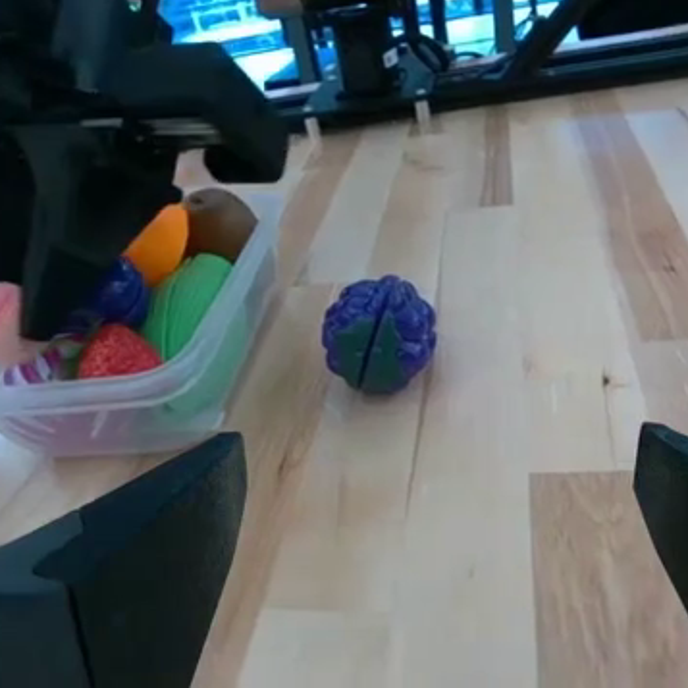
(1) Would moving the gripper ahead by 0.08 meters leave its fingertips short of the orange ball? Return a boolean.
Solution: True
(2) Holding the camera still, in which sideways direction must the orange ball be moved to be centred in the image?
Solution: Right
